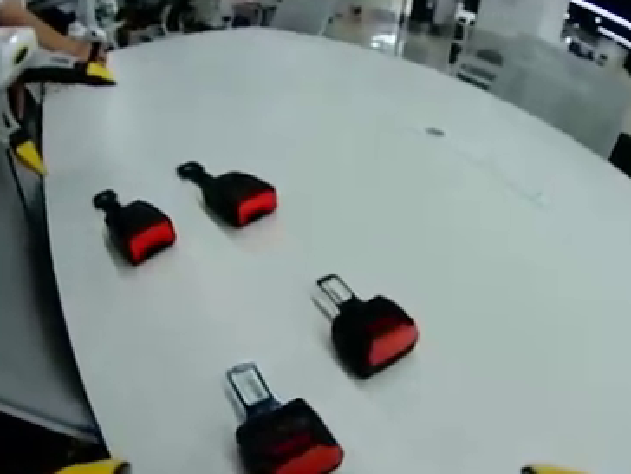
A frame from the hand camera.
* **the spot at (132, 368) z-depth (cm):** 22
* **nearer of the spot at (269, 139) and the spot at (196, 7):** spot at (269, 139)
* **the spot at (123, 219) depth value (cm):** 31
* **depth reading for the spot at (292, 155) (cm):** 48
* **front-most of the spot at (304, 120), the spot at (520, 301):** spot at (520, 301)
